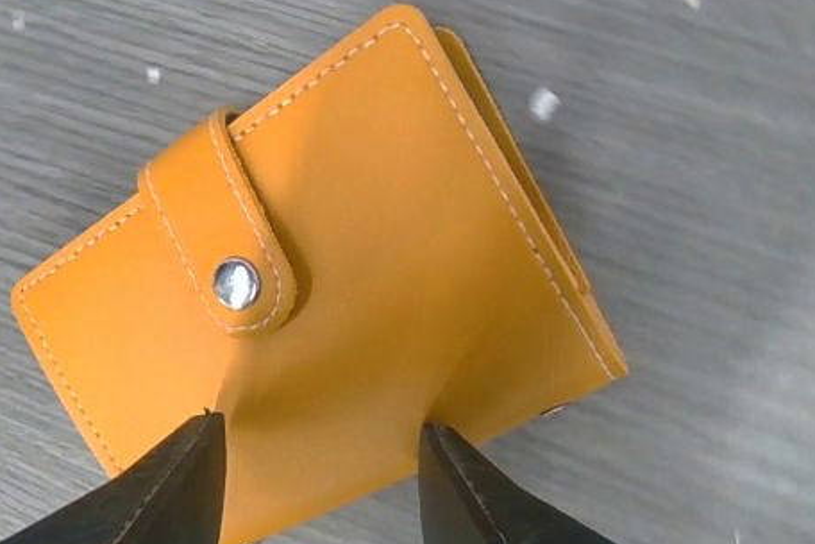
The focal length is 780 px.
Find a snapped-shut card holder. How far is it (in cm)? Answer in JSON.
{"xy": [327, 287], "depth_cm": 14.3}
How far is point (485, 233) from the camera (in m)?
0.132
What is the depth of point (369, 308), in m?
0.141
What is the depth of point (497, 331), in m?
0.136
